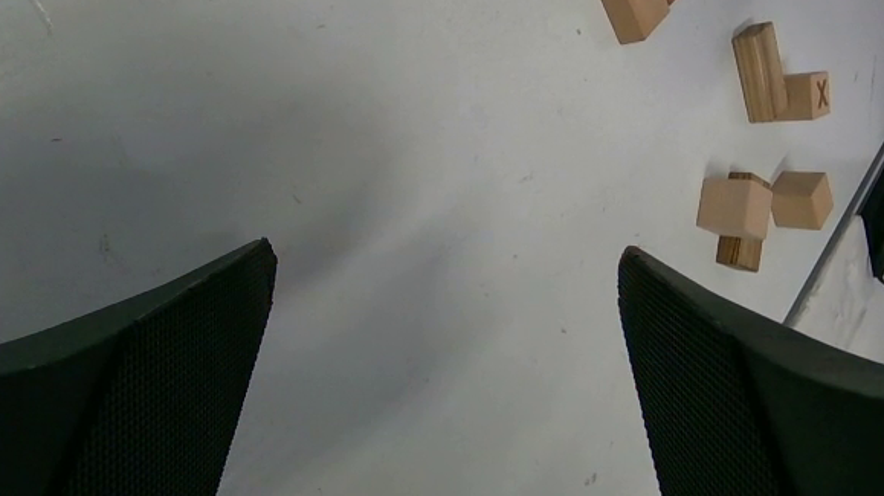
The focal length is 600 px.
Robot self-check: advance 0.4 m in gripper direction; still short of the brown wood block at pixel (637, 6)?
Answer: no
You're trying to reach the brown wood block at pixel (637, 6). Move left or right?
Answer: right
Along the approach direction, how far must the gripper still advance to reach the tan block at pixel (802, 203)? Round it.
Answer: 0.17 m
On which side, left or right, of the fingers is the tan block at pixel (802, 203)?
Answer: right
